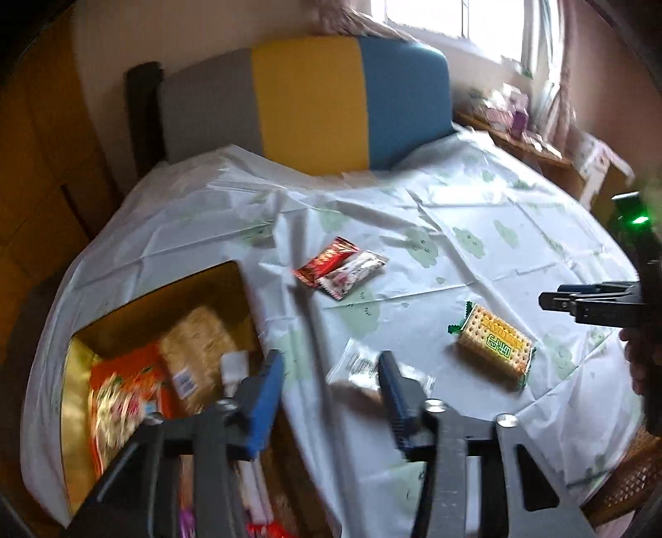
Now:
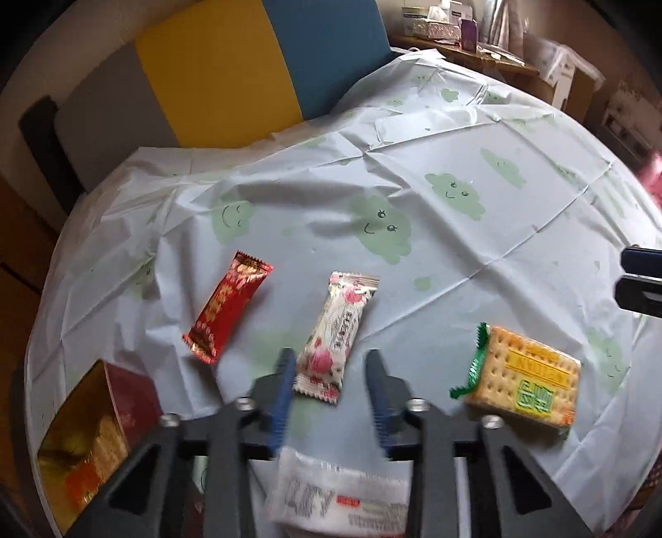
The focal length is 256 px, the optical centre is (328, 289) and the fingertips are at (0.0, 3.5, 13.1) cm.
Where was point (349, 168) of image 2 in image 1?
[408, 212]
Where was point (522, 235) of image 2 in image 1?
[506, 273]
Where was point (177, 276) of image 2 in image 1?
[289, 239]
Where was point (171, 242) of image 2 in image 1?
[287, 218]
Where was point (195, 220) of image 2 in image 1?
[308, 211]
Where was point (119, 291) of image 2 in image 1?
[227, 237]
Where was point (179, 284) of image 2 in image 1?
[289, 244]
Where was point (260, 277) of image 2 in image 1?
[352, 251]
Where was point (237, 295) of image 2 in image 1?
[339, 256]
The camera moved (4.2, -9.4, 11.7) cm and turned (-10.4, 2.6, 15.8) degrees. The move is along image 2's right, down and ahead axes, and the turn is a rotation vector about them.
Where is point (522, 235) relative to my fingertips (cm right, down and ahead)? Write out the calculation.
In image 1: (506, 273)
Lens distortion: too large to triangulate
Depth ≈ 17.6 cm
Right of the camera ≈ 17.3 cm
Down from the camera ≈ -4.8 cm
From the fingertips = (right, down, depth) − fingertips = (17.3, -4.8, 17.6) − (0.0, 3.5, 13.1) = (17.3, -8.3, 4.5) cm
If I closed now, would that point be between the fingertips? no
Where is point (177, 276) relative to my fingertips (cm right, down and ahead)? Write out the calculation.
In image 1: (289, 239)
Lens distortion: too large to triangulate
Depth ≈ 19.2 cm
Right of the camera ≈ -13.0 cm
Down from the camera ≈ -1.1 cm
From the fingertips = (right, down, depth) − fingertips = (-13.0, -1.1, 19.2) − (0.0, 3.5, 13.1) = (-13.0, -4.6, 6.1) cm
If I closed now, would that point be between the fingertips? no
